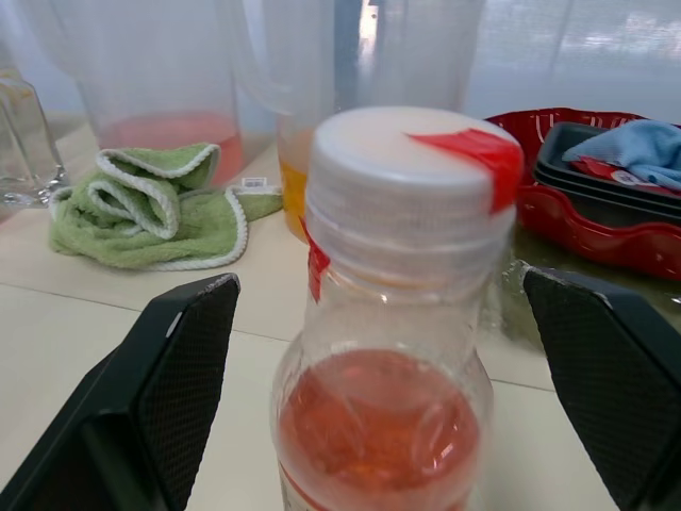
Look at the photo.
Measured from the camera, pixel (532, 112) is 38.7 cm away.
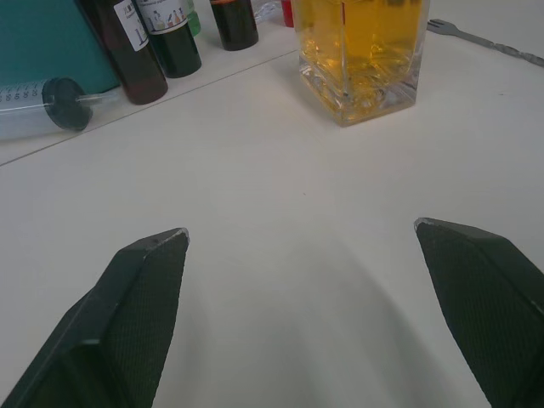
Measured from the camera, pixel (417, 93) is 22.7 cm away.
